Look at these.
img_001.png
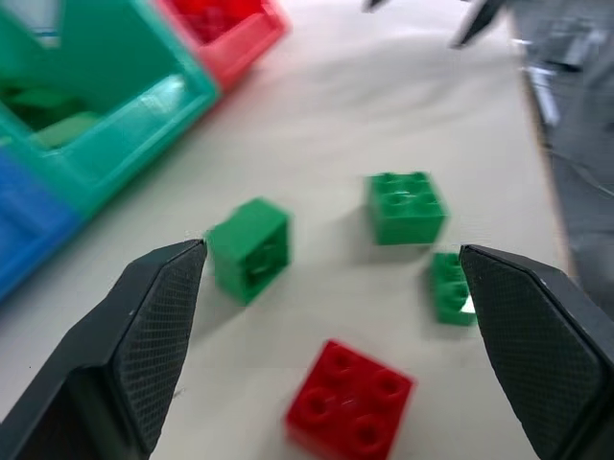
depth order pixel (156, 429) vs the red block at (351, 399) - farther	the red block at (351, 399)
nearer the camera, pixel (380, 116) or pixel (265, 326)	pixel (265, 326)
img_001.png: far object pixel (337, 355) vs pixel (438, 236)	pixel (438, 236)
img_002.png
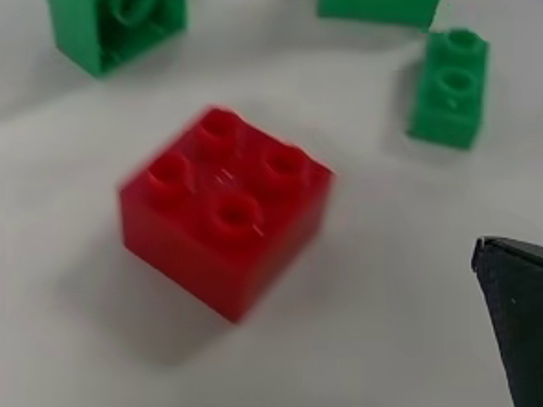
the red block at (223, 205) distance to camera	13.7 centimeters
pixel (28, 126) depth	17.7 centimeters
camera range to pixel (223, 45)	20.2 centimeters
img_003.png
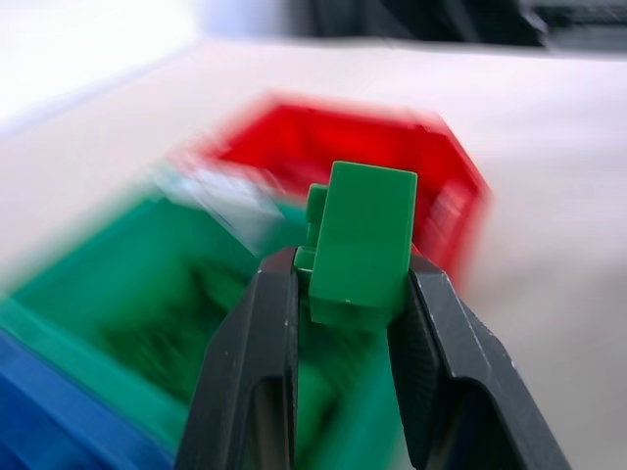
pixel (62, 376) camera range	14.5 centimeters
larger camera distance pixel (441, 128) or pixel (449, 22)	pixel (449, 22)
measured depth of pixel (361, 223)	8.4 centimeters
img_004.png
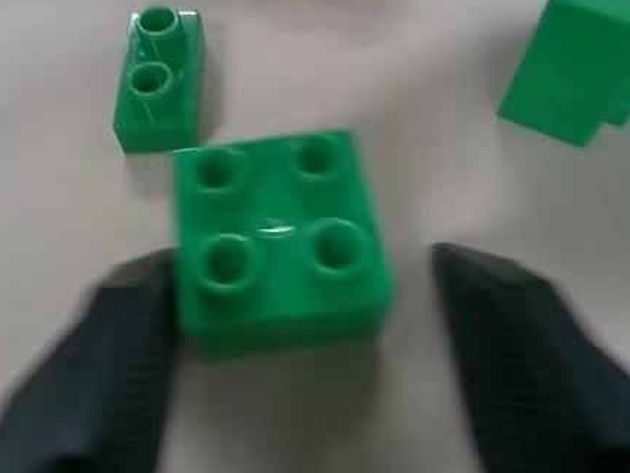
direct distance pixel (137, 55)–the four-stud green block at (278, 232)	5.3 centimeters
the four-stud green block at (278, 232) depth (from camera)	8.8 centimeters
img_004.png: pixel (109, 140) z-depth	11.6 centimeters
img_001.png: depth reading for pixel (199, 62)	23.3 centimeters
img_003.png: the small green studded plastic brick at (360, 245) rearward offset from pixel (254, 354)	2.1 centimeters
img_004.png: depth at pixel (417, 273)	10.3 centimeters
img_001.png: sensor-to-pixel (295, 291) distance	16.6 centimeters
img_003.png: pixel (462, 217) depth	24.4 centimeters
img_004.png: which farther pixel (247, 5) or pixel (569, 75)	pixel (247, 5)
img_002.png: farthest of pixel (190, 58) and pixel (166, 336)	pixel (190, 58)
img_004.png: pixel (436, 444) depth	9.0 centimeters
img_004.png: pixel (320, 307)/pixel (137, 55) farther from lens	pixel (137, 55)
